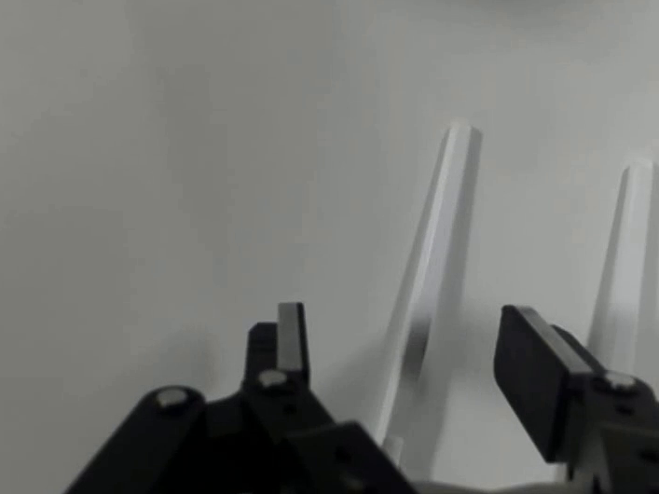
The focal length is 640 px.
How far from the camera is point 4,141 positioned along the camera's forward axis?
7.80 inches

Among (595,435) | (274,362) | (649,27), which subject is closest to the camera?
(595,435)

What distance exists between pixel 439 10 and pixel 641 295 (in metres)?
0.101

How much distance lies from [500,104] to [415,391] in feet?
0.296

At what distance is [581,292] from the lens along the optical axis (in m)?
0.196

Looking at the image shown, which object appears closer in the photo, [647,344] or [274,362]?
[274,362]

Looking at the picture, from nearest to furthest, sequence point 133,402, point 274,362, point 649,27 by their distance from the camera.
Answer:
1. point 274,362
2. point 649,27
3. point 133,402

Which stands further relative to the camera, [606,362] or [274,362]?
[606,362]

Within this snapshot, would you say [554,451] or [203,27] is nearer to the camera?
[554,451]

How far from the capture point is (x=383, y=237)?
0.646 ft

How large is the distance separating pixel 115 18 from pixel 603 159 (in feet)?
0.492

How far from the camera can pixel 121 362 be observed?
0.679ft

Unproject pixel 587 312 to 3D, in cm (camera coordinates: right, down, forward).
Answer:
(7.6, 2.0, 19.7)

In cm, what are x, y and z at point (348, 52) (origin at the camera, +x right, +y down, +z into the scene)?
(0.5, -5.7, 19.0)

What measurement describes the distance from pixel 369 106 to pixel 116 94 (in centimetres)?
7.8

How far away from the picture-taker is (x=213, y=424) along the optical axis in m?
0.115

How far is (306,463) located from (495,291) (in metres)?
0.120

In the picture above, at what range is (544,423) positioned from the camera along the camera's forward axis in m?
0.137

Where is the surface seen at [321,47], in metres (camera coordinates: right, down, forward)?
(-0.003, -0.059, 0.190)

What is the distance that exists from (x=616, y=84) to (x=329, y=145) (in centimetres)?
8.2

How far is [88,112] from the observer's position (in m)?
0.196

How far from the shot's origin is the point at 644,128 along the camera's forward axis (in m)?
0.189

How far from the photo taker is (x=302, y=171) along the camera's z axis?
0.195m
